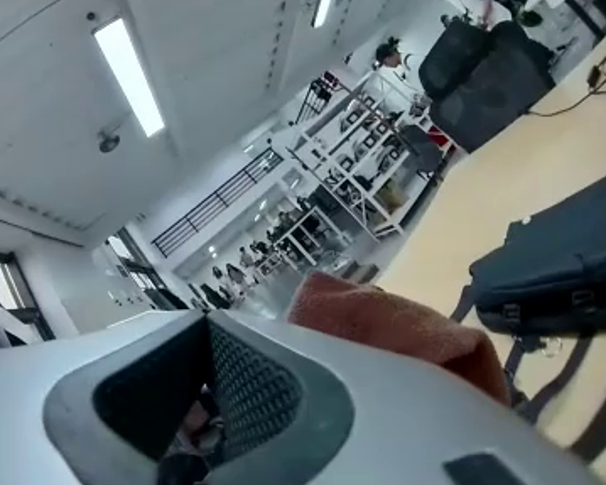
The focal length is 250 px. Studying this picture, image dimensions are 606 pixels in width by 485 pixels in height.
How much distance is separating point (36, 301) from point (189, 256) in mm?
2254

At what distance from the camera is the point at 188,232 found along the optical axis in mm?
3605

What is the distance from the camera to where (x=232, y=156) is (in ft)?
12.353

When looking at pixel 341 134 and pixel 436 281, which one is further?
pixel 341 134

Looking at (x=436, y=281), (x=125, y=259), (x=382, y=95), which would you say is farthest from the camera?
(x=382, y=95)

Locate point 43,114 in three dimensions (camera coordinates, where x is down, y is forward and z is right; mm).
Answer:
(-909, 1063, -1866)

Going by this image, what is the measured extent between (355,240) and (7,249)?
441.2cm

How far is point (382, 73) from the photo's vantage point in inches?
153.04

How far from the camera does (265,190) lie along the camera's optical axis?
3.828 metres

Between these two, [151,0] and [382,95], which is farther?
[382,95]

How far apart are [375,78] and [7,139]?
4.960 metres

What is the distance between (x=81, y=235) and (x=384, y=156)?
4532mm

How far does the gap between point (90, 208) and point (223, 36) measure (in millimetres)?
2699

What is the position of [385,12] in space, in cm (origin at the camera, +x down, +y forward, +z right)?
(-424.4, 398.1, 200.0)

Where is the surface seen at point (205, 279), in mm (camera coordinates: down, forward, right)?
(607, 3724, -1444)

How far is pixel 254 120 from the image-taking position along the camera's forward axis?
11.654 feet

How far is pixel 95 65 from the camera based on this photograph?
1.147 meters

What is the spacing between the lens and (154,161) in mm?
2798

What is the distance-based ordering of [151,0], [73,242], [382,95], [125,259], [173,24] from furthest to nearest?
[382,95] > [125,259] > [73,242] > [173,24] > [151,0]

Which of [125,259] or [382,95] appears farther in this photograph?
[382,95]

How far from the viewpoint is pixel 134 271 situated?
3.396 meters

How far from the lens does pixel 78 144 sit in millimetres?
1584

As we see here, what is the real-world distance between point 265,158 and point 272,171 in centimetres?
24.5
